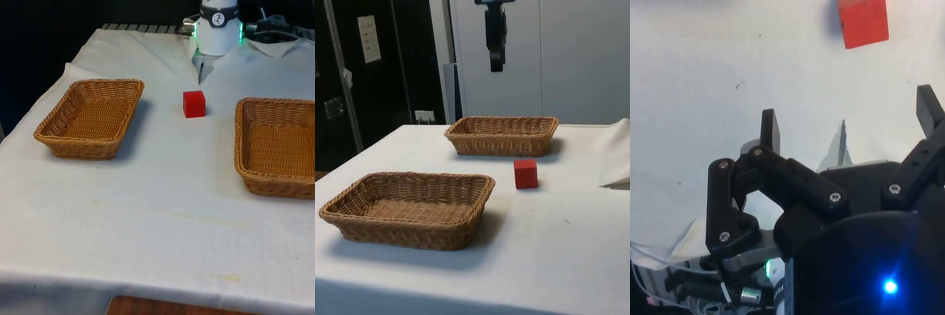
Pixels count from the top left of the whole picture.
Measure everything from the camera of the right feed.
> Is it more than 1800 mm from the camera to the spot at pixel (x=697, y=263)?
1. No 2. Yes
1.
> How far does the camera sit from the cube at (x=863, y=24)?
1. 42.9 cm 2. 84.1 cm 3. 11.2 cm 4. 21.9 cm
1.
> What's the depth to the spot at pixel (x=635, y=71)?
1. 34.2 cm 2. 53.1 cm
2.
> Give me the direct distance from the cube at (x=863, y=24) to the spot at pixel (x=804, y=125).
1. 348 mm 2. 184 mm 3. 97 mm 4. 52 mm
2.
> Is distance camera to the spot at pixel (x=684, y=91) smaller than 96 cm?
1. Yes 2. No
1.
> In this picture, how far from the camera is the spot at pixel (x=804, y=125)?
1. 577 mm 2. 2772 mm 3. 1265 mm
1.
